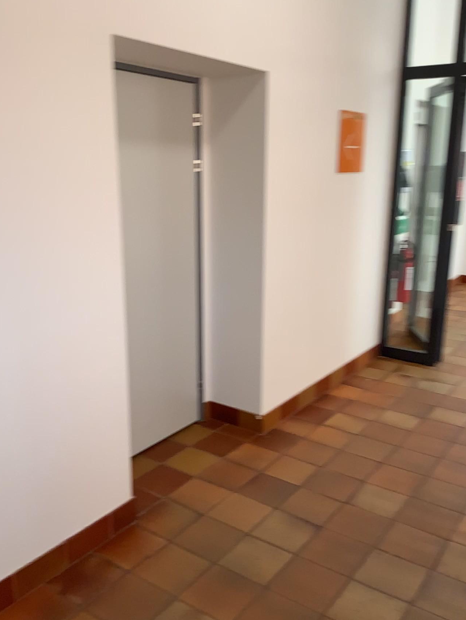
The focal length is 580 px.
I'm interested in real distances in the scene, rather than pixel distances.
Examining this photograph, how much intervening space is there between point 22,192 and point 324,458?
2192mm

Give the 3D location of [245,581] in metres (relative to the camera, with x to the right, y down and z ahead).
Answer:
(0.05, 1.09, 2.32)

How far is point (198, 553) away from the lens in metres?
2.49

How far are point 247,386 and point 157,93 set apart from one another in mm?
1783

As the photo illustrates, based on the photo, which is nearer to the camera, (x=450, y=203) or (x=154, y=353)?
(x=154, y=353)

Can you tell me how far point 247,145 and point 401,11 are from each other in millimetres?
2148

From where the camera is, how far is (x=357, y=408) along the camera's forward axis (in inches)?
157

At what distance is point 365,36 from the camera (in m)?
4.03

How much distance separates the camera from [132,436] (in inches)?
130

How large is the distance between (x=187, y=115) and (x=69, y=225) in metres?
1.39

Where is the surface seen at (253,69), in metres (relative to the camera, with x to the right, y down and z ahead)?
(0.10, -1.24, 2.99)

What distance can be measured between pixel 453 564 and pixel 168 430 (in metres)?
1.77

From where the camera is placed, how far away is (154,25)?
7.85ft

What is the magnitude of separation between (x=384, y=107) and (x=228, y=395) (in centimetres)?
251

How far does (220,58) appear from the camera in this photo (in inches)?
108

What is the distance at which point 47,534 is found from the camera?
2.33 meters

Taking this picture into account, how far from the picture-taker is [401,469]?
125 inches

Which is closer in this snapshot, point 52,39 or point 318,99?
point 52,39

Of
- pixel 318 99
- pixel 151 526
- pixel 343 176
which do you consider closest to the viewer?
pixel 151 526

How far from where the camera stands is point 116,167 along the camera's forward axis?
2.84 m

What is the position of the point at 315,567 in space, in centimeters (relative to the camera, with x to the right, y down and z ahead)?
(35, 107, 240)

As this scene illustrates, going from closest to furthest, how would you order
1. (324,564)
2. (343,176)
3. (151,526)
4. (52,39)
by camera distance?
(52,39) → (324,564) → (151,526) → (343,176)

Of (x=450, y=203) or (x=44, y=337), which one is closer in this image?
(x=44, y=337)
